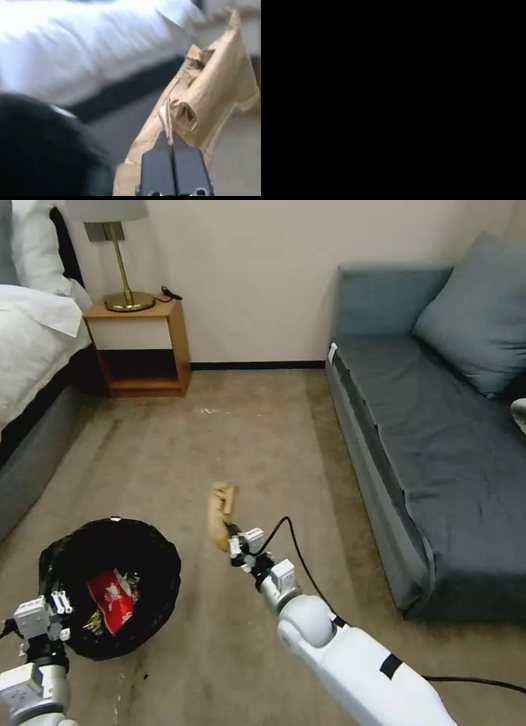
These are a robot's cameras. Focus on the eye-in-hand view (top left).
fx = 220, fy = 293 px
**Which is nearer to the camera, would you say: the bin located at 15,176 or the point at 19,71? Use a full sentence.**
Depth-wise, of the bin located at 15,176 and the point at 19,71, the nearer is the bin located at 15,176.

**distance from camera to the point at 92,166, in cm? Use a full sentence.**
Along the camera's viewing axis, the point at 92,166 is 24.5 cm out.

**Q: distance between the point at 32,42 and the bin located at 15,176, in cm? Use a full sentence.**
The bin located at 15,176 lies at a distance from the point at 32,42 of about 51.3 cm.

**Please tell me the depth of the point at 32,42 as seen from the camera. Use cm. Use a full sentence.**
The point at 32,42 has a depth from the camera of 72.3 cm.

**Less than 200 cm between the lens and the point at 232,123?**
Yes

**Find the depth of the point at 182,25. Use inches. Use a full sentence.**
Along the camera's viewing axis, the point at 182,25 is 44.2 in out.

